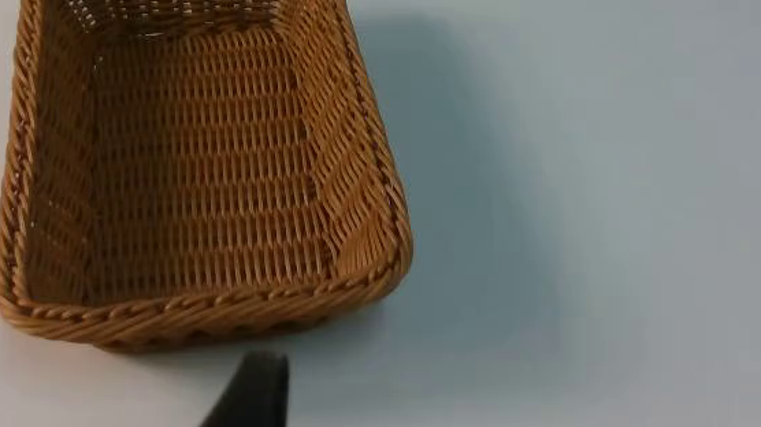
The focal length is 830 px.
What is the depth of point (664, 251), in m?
0.49
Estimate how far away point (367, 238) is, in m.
0.43
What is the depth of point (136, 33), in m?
0.59
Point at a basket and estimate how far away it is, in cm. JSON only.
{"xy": [203, 190], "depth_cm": 49.7}
